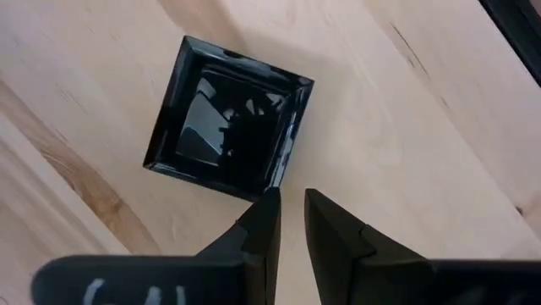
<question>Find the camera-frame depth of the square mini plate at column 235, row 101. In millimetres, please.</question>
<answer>About 126mm.</answer>
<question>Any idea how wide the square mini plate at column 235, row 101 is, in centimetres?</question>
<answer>About 6cm.</answer>
